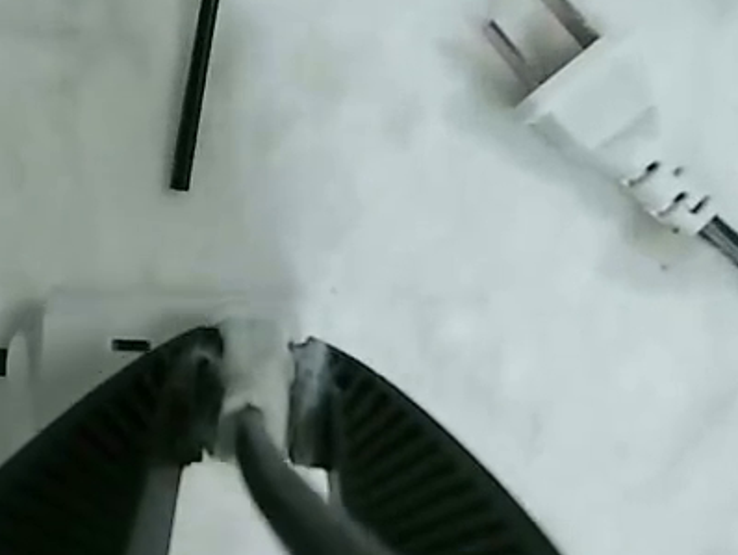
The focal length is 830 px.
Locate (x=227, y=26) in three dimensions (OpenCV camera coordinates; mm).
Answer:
(-28, -49, 161)

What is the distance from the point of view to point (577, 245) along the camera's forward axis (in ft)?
0.536

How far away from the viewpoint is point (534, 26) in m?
0.161

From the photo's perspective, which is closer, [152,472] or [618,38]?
[152,472]

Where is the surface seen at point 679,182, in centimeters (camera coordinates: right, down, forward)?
(5.7, -1.7, 15.9)

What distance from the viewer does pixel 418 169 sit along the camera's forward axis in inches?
6.40

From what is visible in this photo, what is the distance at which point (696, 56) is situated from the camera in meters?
0.162

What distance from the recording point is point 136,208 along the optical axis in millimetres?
163

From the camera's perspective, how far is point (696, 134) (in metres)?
0.162

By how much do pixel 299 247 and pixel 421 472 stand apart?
0.068 metres

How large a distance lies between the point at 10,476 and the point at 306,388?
4.4 centimetres

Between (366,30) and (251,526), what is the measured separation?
9.9 cm

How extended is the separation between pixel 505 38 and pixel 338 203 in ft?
0.146

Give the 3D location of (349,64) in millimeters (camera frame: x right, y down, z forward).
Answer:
(-4, -42, 162)

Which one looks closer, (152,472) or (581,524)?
(152,472)

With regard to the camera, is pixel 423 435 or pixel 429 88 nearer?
pixel 423 435

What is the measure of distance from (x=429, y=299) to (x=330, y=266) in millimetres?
20

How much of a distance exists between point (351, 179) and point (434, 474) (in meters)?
0.073

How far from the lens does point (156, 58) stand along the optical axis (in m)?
0.162

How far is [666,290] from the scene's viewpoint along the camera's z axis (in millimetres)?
164

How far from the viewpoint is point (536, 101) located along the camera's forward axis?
0.156 meters
